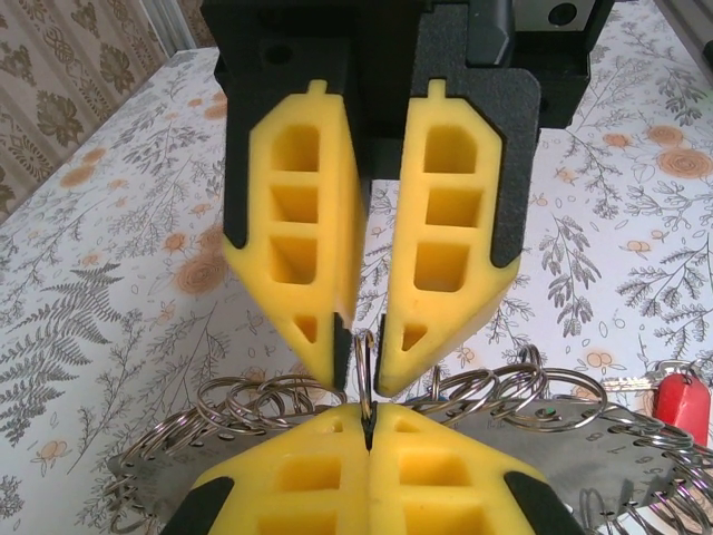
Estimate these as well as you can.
Find the difference in distance from the camera, the surface at [696, 298] versus the surface at [365, 475]. Answer in millimetres.

201mm more distance.

If I'm looking through this camera, how far away is the surface at [509, 73] in millimetres?

The depth is 85mm.

Which is at a greater distance from the camera, the surface at [138, 198] or the surface at [207, 276]?

My answer is the surface at [138, 198].

Estimate depth: the surface at [633, 230]. Answer in millimetres.

Depth: 309mm.

